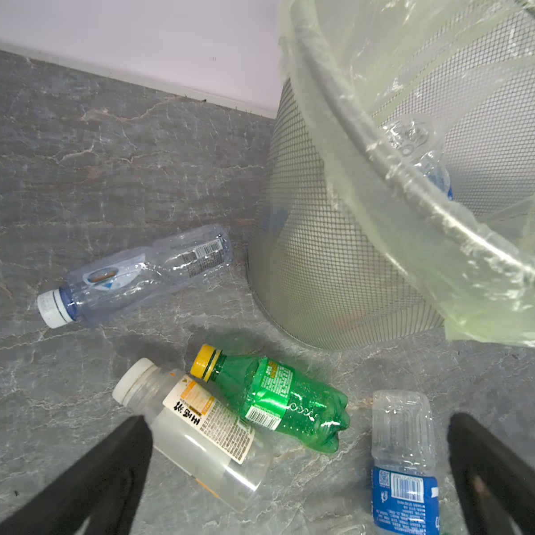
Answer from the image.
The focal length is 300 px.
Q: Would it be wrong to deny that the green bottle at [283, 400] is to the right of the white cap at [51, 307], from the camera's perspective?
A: Yes
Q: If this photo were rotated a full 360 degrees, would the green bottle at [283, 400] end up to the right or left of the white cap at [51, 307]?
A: Right
